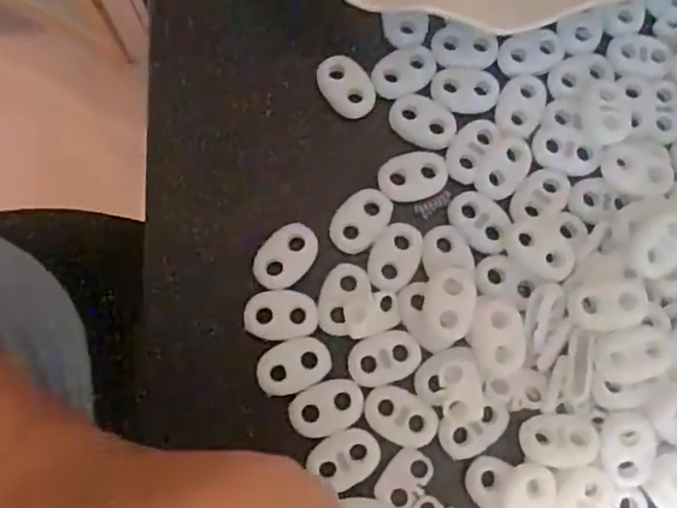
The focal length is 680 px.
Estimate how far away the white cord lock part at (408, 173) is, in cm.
21.9
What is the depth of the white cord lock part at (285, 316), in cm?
20.7
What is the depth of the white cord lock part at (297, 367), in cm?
20.4
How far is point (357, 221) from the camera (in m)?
0.213
